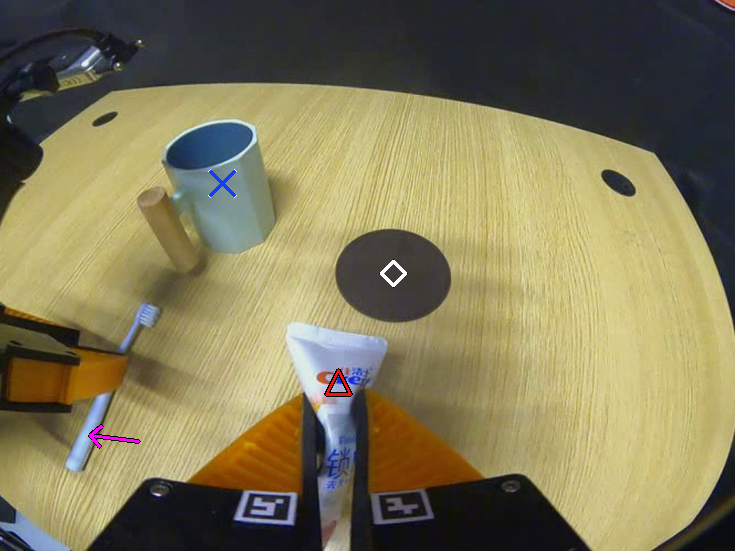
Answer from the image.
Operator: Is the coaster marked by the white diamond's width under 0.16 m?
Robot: yes
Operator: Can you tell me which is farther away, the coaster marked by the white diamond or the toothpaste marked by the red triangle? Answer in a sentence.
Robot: The coaster sits farther back.
